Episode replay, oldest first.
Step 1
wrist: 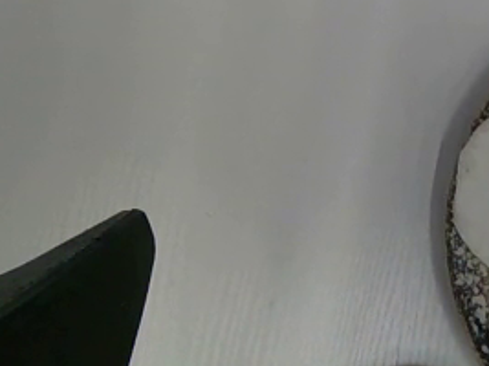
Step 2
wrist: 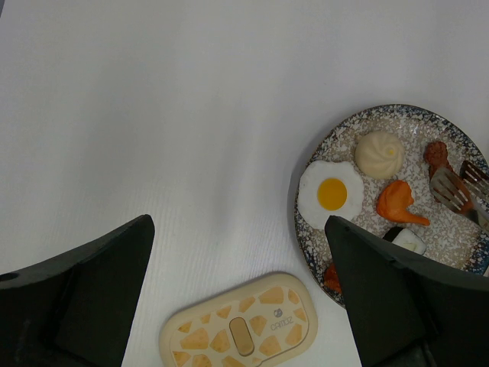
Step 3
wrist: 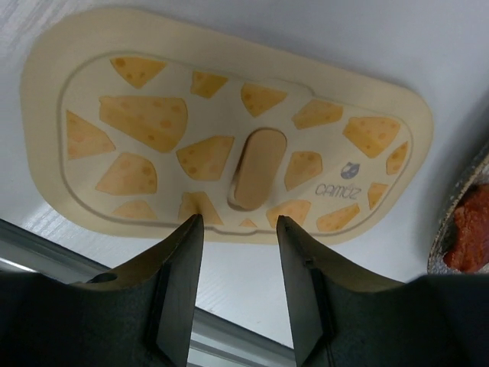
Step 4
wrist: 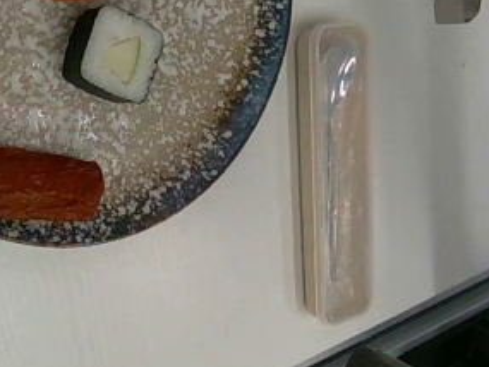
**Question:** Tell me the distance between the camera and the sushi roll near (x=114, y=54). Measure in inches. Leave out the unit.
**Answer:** 13.4

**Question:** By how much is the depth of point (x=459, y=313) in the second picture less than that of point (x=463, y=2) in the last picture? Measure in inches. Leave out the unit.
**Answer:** 19.1

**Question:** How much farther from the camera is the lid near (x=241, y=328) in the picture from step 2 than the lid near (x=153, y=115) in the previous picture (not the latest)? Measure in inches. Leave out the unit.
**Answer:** 9.4

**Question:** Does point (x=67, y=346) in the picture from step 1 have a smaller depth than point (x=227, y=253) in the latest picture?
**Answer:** Yes.

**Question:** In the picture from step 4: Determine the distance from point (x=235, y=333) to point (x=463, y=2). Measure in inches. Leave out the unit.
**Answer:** 12.0

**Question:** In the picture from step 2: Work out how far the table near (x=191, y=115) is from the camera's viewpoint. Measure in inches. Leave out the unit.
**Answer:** 14.4

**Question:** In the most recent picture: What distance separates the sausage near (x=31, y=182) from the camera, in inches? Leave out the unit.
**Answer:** 12.6

